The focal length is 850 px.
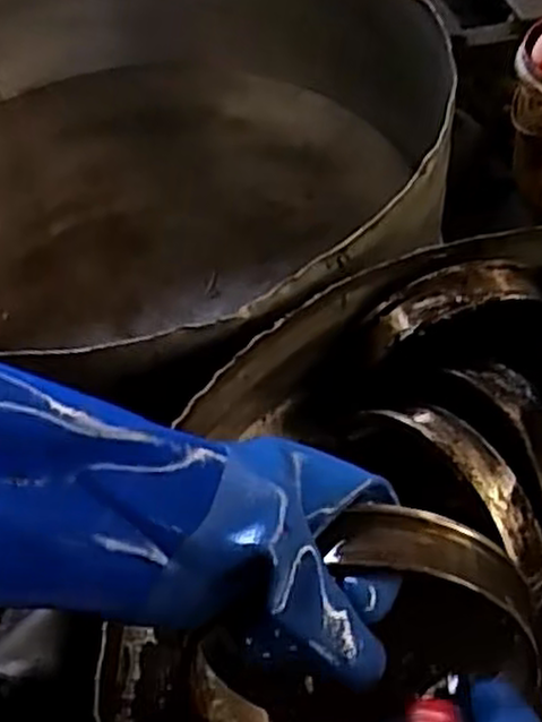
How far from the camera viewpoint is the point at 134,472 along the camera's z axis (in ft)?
1.079

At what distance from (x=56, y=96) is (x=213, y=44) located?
0.189 meters

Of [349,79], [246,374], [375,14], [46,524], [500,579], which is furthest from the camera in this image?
[349,79]

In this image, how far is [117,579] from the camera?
13.48 inches

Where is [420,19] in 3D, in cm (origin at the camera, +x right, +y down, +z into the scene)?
(14.5, -32.8, 82.9)

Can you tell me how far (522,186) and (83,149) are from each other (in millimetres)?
535

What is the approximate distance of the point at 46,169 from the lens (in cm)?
95.5

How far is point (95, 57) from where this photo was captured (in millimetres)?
996

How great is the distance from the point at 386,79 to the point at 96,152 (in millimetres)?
329

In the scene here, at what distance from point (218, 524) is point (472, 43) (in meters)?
1.000

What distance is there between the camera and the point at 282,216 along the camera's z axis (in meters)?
0.890

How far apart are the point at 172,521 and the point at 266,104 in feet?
2.431

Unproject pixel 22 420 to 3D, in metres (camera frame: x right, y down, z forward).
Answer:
(-0.090, 0.022, 0.315)

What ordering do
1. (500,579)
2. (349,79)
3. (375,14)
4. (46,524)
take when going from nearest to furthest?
(46,524)
(500,579)
(375,14)
(349,79)

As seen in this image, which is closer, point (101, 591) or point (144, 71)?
point (101, 591)

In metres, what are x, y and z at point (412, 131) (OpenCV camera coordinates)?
(0.158, -0.254, 0.950)

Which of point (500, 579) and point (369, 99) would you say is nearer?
point (500, 579)

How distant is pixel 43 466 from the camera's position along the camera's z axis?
1.055 ft

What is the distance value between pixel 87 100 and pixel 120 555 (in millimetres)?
772

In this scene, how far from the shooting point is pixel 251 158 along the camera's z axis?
963 millimetres

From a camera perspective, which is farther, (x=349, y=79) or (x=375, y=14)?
(x=349, y=79)

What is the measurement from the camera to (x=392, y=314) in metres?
0.563

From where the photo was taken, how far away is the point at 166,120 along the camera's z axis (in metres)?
0.991
